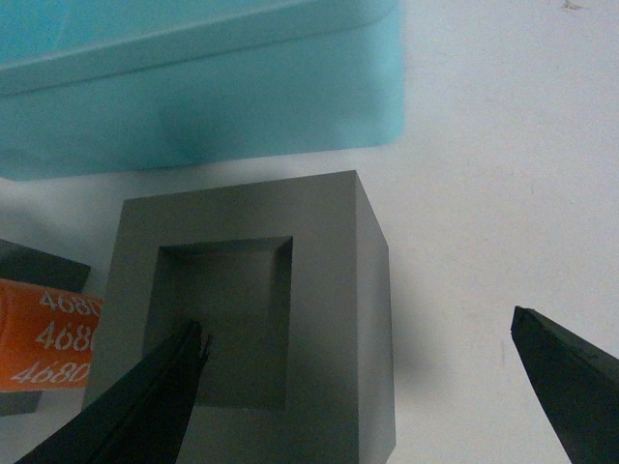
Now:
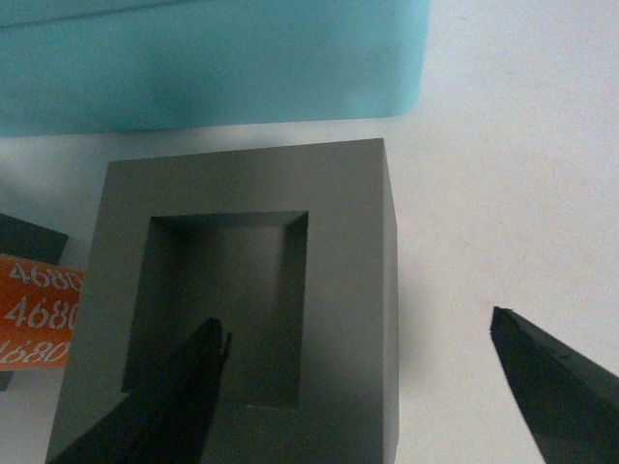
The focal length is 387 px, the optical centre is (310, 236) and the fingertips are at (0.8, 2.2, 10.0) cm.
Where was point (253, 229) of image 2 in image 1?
[248, 254]
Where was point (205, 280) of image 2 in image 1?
[207, 302]
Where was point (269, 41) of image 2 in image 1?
[264, 88]
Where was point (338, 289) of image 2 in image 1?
[318, 305]
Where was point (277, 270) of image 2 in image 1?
[268, 290]
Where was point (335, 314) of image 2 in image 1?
[316, 327]
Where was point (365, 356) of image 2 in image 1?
[342, 362]
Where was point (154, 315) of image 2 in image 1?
[162, 334]
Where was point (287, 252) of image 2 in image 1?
[278, 274]
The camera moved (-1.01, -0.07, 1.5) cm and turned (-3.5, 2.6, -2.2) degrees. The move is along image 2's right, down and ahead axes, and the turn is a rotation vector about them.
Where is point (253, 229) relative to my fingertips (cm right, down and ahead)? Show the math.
Same point in image 1: (248, 254)
Lens distortion: small
With the camera's turn undone = (248, 254) rotated by (3.5, -2.6, 2.2) degrees = (230, 228)
Disparity in x = 230 − 253 = -23 px
Pixels from centre = 230 − 310 = -80 px
Depth = (focal length × move right − pixels from centre × move ahead) / disparity = (387 × (-1.01) − (-80) × 1.5) / (-23) = (-390.87 − (-120)) / (-23) = -270.87 / (-23) = 11.8 cm
Right of the camera = (x − centre x) × depth / focal length = (253 − 310) × 11.8 / 387 = -1.7 cm
Down from the camera = (y − centre y) × depth / focal length = (229 − 236) × 11.8 / 387 = -0.2 cm
From the fingertips = (right, down, depth) − fingertips = (-1.7, -0.2, 11.8) − (0.8, 2.2, 10.0) = (-2.5, -2.4, 1.8) cm
Would closing now pinch that exact spot? no
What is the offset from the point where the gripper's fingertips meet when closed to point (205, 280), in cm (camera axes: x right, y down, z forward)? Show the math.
Same point in image 1: (207, 302)
Lens distortion: small
With the camera's turn undone = (207, 302) rotated by (3.5, -2.6, 2.2) degrees = (187, 274)
Disparity in x = 187 − 205 = -18 px
Pixels from centre = 187 − 310 = -123 px
Depth = (focal length × move right − pixels from centre × move ahead) / disparity = (387 × (-1.01) − (-123) × 1.5) / (-18) = (-390.87 − (-184.5)) / (-18) = -206.37 / (-18) = 11.5 cm
Right of the camera = (x − centre x) × depth / focal length = (205 − 310) × 11.5 / 387 = -3.1 cm
Down from the camera = (y − centre y) × depth / focal length = (280 − 236) × 11.5 / 387 = 1.3 cm
From the fingertips = (right, down, depth) − fingertips = (-3.1, 1.3, 11.5) − (0.8, 2.2, 10.0) = (-3.9, -0.9, 1.5) cm
Would closing now pinch that exact spot? no
